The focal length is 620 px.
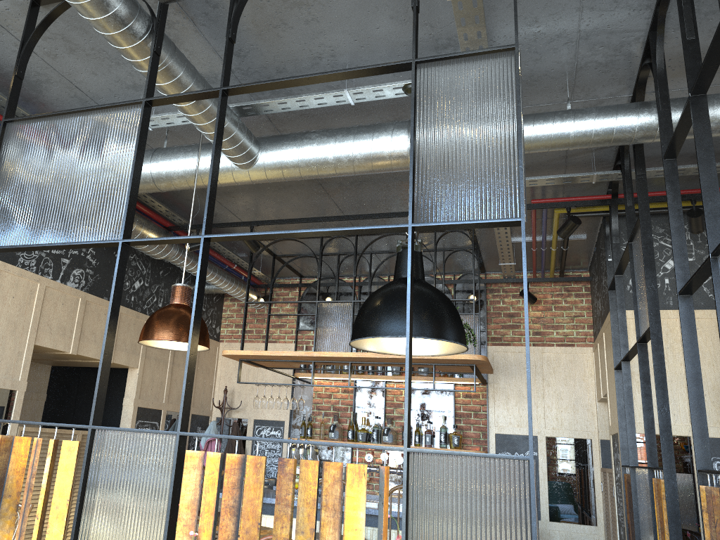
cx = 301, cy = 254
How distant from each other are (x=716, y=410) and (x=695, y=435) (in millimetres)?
2385

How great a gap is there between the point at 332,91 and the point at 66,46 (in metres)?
1.42

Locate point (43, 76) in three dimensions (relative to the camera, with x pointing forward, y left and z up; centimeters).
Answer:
(355, 148, 102)

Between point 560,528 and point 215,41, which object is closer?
point 215,41

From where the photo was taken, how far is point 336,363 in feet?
18.4

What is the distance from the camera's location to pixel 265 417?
7068mm

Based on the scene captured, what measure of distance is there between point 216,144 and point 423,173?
781 mm

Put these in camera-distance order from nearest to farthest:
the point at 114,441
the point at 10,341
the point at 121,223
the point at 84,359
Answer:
1. the point at 114,441
2. the point at 121,223
3. the point at 10,341
4. the point at 84,359

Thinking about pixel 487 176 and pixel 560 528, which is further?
pixel 560 528

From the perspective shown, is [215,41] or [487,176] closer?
[487,176]

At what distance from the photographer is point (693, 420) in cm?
232

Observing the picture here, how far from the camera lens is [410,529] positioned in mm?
1674

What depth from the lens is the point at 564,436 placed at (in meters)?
5.98

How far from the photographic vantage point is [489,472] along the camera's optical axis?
65.0 inches

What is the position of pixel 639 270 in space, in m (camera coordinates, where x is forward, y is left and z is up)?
(3.42, -1.87, -0.09)

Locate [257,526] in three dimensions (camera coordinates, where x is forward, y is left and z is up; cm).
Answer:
(183, 13, -80)

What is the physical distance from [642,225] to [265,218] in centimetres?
314

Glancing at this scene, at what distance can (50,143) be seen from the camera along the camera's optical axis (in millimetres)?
2592

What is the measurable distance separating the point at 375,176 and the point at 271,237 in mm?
2559

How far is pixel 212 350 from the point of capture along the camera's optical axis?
7.38 meters

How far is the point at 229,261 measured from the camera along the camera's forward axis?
659cm

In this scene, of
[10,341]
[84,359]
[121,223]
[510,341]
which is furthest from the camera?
[510,341]

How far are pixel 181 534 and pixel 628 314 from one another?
12.7 feet
